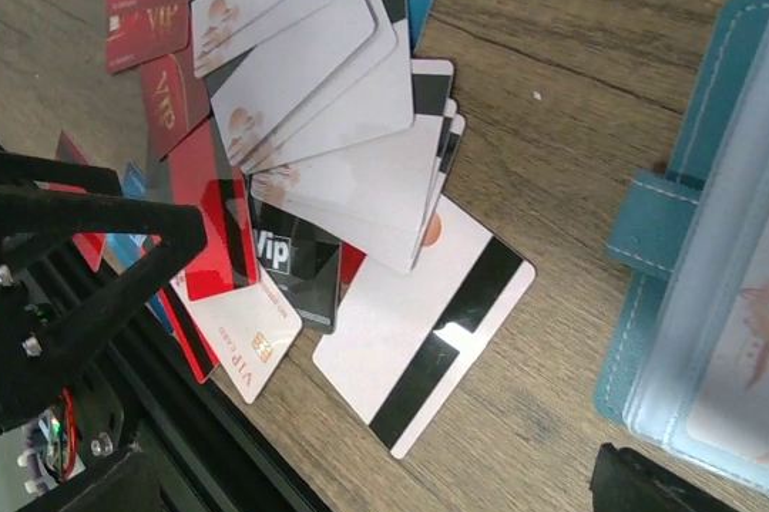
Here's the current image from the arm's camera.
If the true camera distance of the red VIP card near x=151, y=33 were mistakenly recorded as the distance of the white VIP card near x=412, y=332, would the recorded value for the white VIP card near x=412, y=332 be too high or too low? too high
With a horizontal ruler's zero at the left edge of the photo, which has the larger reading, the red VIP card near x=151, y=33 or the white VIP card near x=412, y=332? the white VIP card
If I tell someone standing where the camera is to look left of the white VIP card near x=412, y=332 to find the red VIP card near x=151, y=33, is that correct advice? yes
